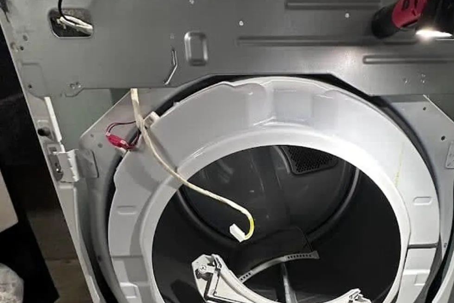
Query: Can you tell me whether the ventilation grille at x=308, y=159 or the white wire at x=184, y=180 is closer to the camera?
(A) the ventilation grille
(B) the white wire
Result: B
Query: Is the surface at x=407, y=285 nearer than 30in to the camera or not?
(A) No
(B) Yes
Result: A
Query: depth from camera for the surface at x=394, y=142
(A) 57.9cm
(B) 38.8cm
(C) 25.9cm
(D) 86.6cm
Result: D
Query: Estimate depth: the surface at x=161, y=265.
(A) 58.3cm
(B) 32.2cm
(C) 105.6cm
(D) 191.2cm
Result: C
